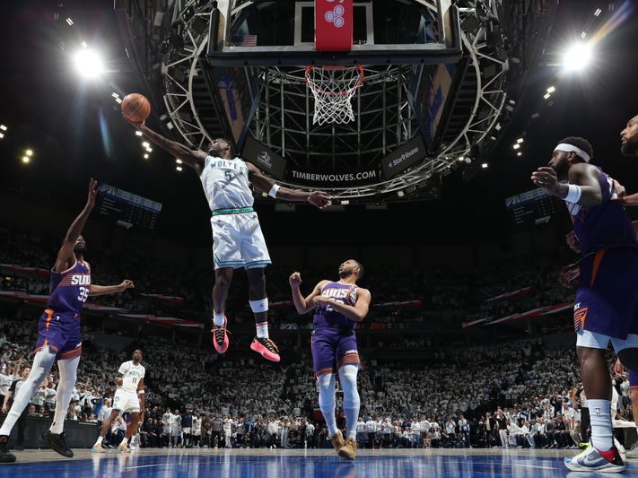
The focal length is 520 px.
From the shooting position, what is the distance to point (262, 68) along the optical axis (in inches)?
634

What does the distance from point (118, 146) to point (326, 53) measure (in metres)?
18.6

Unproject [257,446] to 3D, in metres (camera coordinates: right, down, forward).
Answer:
(-2.40, 8.14, 20.29)

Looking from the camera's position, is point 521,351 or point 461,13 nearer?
point 461,13

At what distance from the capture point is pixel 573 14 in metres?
12.6

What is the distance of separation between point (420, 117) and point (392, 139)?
7436 millimetres

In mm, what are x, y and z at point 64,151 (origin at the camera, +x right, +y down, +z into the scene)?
(-12235, -4221, 24900)

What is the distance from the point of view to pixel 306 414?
24.0 metres

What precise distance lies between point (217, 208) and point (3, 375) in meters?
11.5

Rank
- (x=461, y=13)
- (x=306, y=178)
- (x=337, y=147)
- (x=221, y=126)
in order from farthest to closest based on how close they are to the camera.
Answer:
(x=337, y=147)
(x=306, y=178)
(x=221, y=126)
(x=461, y=13)

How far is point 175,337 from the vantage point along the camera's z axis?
32.0m

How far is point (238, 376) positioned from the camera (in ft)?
93.1

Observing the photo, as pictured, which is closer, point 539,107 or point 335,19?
point 335,19

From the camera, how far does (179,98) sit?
49.4ft

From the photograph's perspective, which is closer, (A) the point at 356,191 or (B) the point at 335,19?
(B) the point at 335,19

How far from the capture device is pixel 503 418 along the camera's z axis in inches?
784

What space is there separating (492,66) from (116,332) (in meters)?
25.2

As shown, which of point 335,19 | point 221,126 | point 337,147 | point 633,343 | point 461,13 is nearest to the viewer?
point 633,343

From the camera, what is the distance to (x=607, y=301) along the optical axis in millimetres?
3336

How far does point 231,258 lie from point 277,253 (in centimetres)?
3075

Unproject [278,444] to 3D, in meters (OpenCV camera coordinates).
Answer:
(-1.60, 8.17, 20.53)

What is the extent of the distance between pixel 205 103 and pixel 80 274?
9.07 m

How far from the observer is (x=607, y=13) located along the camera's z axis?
1295 cm
